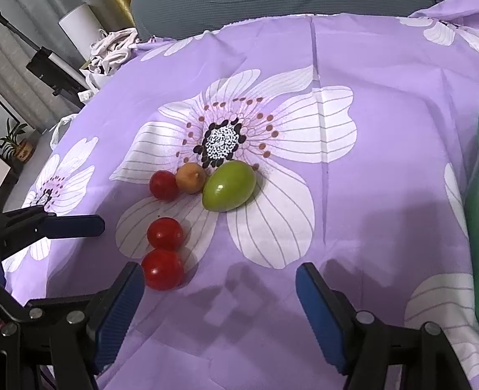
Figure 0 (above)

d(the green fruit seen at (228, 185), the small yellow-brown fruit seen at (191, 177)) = 4.4 centimeters
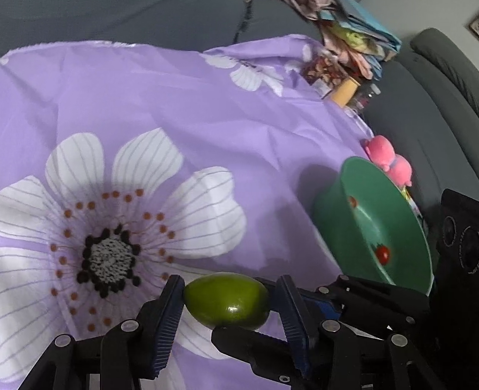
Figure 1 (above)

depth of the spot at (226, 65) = 43.0 centimeters
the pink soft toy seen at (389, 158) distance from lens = 56.3 centimeters
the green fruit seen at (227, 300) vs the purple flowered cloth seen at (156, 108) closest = the green fruit
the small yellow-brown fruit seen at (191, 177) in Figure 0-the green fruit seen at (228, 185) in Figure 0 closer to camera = the green fruit
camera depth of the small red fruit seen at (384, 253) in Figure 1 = 30.0 centimeters
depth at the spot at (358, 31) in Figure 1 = 49.4 centimeters
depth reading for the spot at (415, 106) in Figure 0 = 16.1 centimeters
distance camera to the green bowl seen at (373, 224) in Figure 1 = 34.7 centimeters
